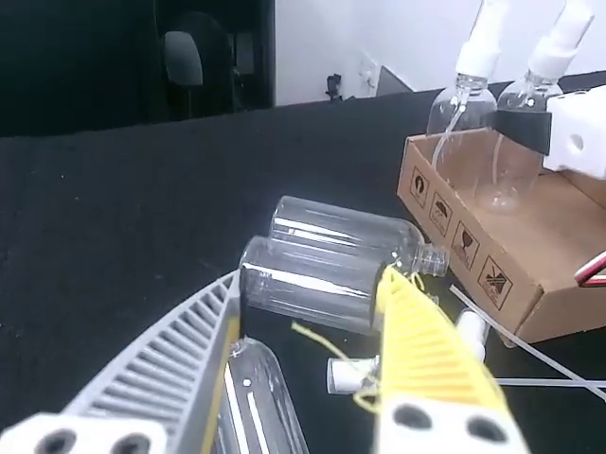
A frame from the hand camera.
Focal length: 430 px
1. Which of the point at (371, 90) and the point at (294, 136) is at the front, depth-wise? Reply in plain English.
the point at (294, 136)
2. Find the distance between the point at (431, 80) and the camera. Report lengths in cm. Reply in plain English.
The camera is 102.7 centimetres from the point at (431, 80).
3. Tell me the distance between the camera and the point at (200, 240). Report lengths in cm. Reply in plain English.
The camera is 34.2 centimetres from the point at (200, 240).
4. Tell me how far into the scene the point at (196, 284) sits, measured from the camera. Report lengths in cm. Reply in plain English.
It's about 30.6 centimetres away.
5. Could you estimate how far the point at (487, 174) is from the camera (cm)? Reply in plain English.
About 34.6 centimetres from the camera.
